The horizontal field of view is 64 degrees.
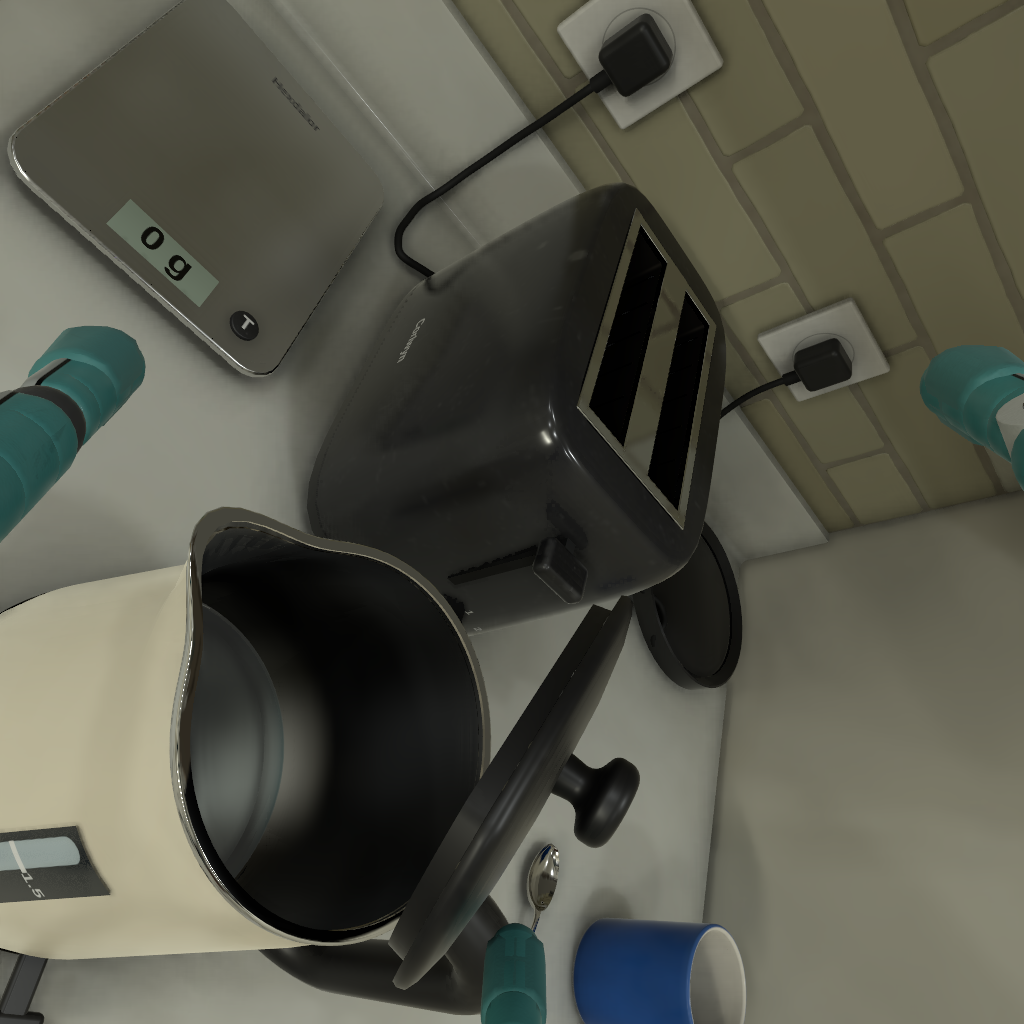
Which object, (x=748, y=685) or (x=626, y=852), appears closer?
(x=626, y=852)

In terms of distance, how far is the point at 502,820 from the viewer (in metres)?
0.170

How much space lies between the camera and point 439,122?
0.630 metres

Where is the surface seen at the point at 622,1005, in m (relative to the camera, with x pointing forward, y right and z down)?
(0.543, 0.074, 0.329)

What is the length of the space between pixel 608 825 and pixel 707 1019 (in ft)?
1.540

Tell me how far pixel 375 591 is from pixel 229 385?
23.1 centimetres

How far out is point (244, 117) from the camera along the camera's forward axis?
514 millimetres

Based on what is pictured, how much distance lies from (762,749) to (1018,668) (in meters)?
0.233

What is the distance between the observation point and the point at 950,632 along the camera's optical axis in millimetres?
742

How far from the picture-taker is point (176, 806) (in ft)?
0.682

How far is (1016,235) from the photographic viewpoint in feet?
1.954

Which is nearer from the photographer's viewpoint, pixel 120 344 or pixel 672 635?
pixel 120 344

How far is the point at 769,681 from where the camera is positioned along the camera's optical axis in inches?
32.74

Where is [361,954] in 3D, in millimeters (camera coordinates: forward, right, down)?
(341, -63, 185)

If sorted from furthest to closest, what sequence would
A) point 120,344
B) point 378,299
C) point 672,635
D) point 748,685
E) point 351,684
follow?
1. point 748,685
2. point 672,635
3. point 378,299
4. point 351,684
5. point 120,344

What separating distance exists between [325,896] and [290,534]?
14.2 centimetres

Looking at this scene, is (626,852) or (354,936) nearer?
(354,936)

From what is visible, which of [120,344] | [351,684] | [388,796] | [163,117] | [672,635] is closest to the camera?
[120,344]

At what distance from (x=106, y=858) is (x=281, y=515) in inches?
10.77

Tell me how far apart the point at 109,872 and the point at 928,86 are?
62.7cm

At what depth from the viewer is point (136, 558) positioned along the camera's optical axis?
0.412 meters

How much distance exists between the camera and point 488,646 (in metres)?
0.593

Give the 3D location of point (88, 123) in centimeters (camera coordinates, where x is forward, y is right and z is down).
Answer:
(43.1, -22.4, -20.6)
